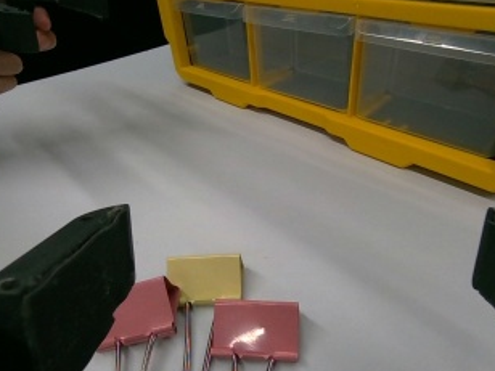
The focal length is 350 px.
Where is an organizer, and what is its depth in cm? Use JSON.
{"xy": [418, 73], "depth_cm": 25.0}
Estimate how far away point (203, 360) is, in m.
0.17
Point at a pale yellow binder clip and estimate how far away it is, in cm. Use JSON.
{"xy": [204, 275], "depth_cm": 19.2}
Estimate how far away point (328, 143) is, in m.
0.32
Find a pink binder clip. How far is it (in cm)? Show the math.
Pixel: (254, 326)
Opposite edges: (209, 341), (298, 341)
Apparent size = 298 − 209 = 89 px
Actual size ≈ 4.2 cm
Distance = focal length × actual size / apparent size = 350 × 4.2 / 89 = 16.5 cm
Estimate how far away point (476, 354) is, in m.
0.16
